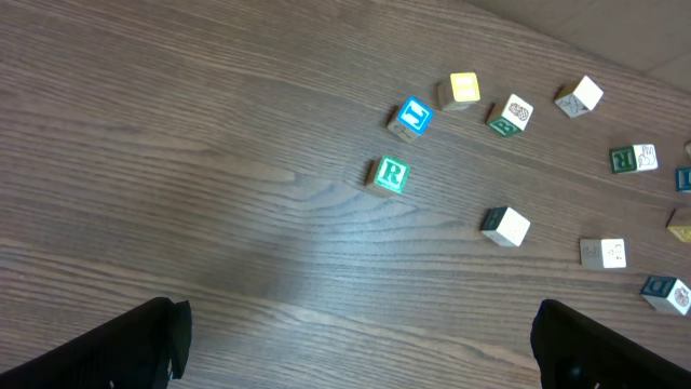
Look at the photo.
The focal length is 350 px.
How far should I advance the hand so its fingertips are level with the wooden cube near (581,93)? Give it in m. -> approx. 0.336 metres
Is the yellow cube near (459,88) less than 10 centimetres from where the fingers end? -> no
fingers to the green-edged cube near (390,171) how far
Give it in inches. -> approx. 9.8 inches
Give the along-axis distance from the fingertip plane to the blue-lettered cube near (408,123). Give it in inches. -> approx. 10.6 inches
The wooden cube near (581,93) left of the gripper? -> no
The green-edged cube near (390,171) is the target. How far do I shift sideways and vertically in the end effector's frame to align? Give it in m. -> right 0.042 metres; down 0.054 metres
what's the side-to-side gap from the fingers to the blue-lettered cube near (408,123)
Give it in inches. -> right 2.4 inches
